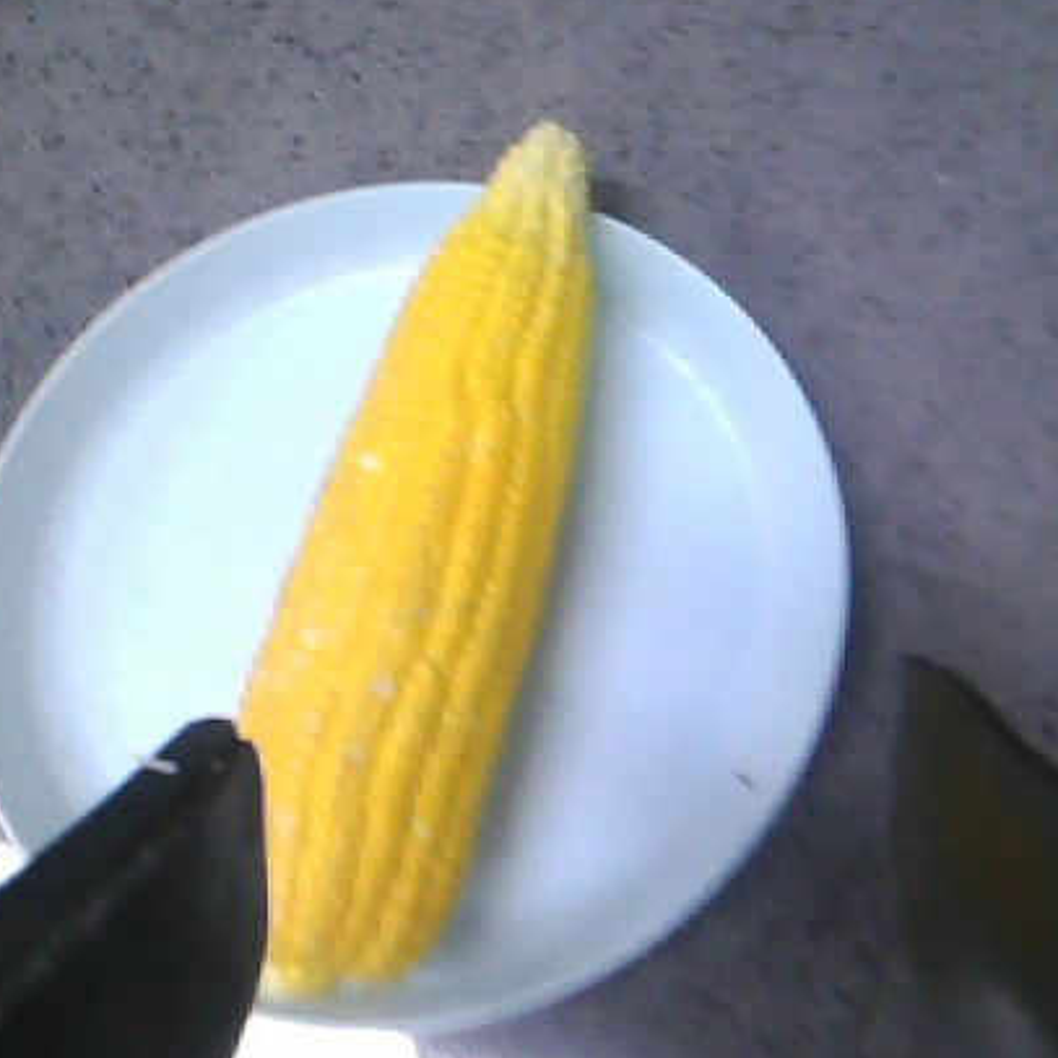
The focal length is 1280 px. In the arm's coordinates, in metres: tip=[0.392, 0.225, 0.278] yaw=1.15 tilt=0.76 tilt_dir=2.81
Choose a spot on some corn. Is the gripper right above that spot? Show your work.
Corn: at (438, 565)
Going straight down, the gripper lands at: (648, 904)
Error right in the picture ≈ -0.035 m
Error up in the picture ≈ 0.057 m
Picture right, in the arm's axes = (cos(yaw), sin(yaw)) = (cos(1.15), sin(1.15)) = (0.408, 0.913)
Picture up, in the arm's axes = (-sin(yaw), cos(yaw)) = (-0.913, 0.408)
Move = error right * picture right + error up * picture up = -0.035 * (0.408, 0.913) + 0.057 * (-0.913, 0.408) = (-0.066, -0.009) m
New position = tip + move = (0.392, 0.225) + (-0.066, -0.009) = (0.326, 0.216) m
Length of the move = sqrt((-0.066)^2 + (-0.009)^2) = 0.067 m
Lined up (within 0.02 m)? 0.067 >= 0.02, so no
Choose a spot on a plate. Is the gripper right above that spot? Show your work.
Plate: at (695, 536)
Going straight down, the gripper lands at: (648, 904)
Error right in the picture ≈ 0.014 m
Error up in the picture ≈ 0.075 m
Picture right, in the arm's axes = (cos(yaw), sin(yaw)) = (cos(1.15), sin(1.15)) = (0.408, 0.913)
Picture up, in the arm's axes = (-sin(yaw), cos(yaw)) = (-0.913, 0.408)
Move = error right * picture right + error up * picture up = 0.014 * (0.408, 0.913) + 0.075 * (-0.913, 0.408) = (-0.063, 0.043) m
New position = tip + move = (0.392, 0.225) + (-0.063, 0.043) = (0.329, 0.268) m
Length of the move = sqrt((-0.063)^2 + 0.043^2) = 0.076 m
Lined up (within 0.02 m)? 0.076 >= 0.02, so no
